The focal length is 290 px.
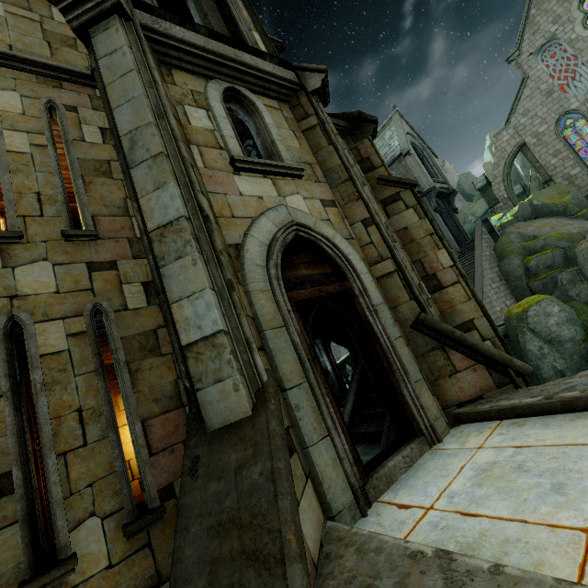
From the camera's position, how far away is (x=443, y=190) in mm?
26875

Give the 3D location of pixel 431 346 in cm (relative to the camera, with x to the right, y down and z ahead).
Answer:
(237, 91, 508)

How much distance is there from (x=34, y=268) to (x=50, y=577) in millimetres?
3797

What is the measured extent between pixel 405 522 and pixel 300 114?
726 cm

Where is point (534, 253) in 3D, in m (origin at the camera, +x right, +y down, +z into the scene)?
(16.37, -2.79, 20.03)

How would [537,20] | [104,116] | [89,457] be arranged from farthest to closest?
[537,20]
[104,116]
[89,457]

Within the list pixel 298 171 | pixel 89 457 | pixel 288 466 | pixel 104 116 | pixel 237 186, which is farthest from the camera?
pixel 104 116

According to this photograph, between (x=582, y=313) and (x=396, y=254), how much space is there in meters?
14.2

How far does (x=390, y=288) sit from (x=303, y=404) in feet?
9.48

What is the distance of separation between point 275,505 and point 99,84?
5619 mm

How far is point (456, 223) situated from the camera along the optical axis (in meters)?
27.3

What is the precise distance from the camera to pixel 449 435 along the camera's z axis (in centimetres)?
453

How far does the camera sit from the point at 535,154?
26.2 metres

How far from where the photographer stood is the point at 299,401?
3.52 metres

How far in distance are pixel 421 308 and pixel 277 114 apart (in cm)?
491

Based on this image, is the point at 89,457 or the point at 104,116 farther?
the point at 104,116

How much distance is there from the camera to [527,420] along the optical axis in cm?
398

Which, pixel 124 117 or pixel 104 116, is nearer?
pixel 124 117

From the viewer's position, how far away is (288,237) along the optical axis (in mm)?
4688

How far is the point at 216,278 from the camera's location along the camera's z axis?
3.21 metres

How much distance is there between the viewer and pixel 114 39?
4.07m

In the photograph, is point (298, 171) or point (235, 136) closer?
point (235, 136)

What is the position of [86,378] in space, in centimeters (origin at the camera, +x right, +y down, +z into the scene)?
(-288, 118, 409)
